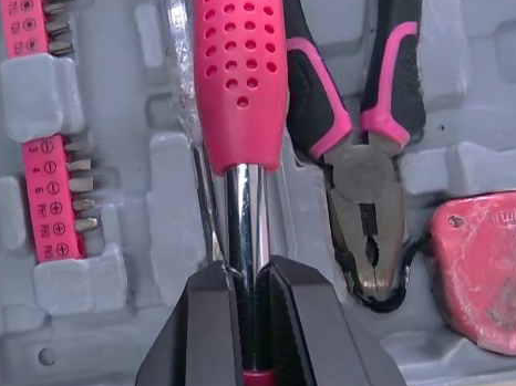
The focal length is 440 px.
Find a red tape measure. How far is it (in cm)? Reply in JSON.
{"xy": [502, 277], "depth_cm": 15.3}
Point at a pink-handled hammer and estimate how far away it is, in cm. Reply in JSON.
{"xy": [239, 56], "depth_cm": 9.6}
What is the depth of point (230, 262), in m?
0.10
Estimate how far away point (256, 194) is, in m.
0.10
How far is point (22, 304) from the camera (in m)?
0.17
